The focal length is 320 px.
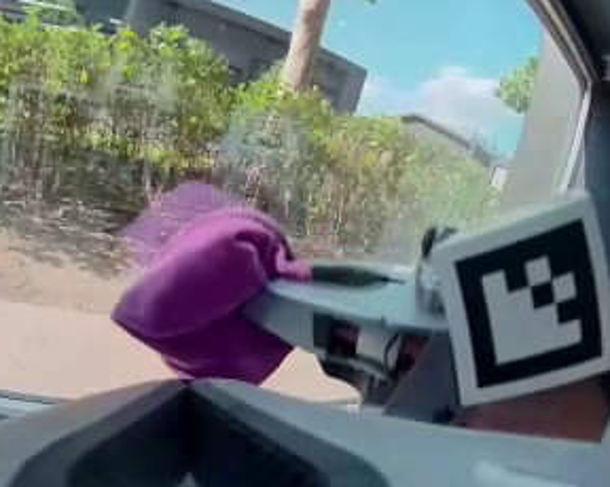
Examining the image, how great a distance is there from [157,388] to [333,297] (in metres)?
0.107

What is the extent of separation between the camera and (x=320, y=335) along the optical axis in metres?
0.172

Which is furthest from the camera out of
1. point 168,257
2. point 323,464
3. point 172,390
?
point 168,257

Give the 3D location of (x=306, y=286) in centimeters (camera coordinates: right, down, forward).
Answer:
(0.1, 2.6, 19.6)

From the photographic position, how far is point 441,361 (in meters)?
0.144

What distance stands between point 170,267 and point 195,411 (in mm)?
100

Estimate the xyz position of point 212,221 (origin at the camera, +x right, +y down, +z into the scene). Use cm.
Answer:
(-5.7, -1.4, 19.8)

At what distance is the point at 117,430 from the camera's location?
2.55 inches

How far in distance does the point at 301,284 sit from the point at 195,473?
12.0cm

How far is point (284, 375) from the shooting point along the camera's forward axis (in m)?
0.552

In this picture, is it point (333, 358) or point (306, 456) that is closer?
point (306, 456)

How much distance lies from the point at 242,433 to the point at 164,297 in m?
0.115

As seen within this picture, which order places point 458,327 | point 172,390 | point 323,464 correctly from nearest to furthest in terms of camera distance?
1. point 323,464
2. point 172,390
3. point 458,327

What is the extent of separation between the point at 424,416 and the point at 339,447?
0.332 ft

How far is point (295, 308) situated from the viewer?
0.179 metres

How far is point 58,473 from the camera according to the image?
44 mm

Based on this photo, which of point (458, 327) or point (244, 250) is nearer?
point (458, 327)

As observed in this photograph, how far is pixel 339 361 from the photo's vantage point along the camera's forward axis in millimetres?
176

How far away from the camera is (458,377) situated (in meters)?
0.135

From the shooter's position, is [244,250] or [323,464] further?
[244,250]

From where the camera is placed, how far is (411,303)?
169 mm

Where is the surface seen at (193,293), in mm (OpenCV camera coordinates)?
(-63, 30, 180)

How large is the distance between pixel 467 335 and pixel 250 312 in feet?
0.386
